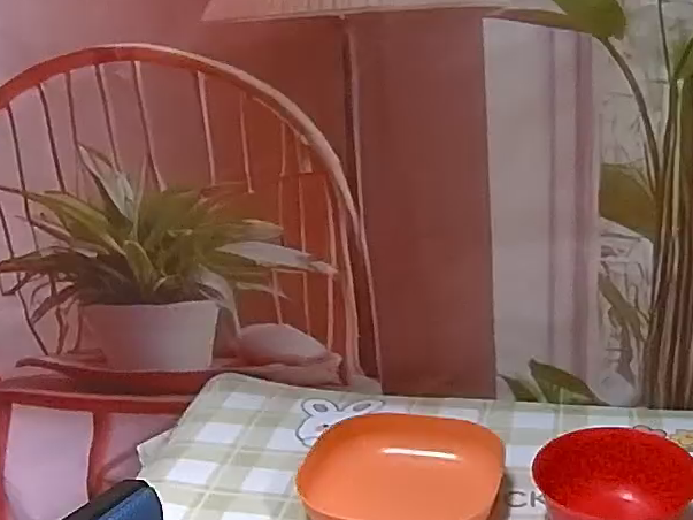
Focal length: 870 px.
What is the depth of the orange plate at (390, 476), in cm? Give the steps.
Actual size ≈ 14.7 cm
Edges: (298, 469), (496, 490)
Size in pixels = √((496 − 298)² + (490 − 469)²) = 199 px
Distance from the camera = focal length × actual size / size in pixels = 870 × 14.7 / 199 = 64.3 cm
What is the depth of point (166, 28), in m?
0.65
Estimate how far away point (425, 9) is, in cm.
63.9
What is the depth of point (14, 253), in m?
0.75
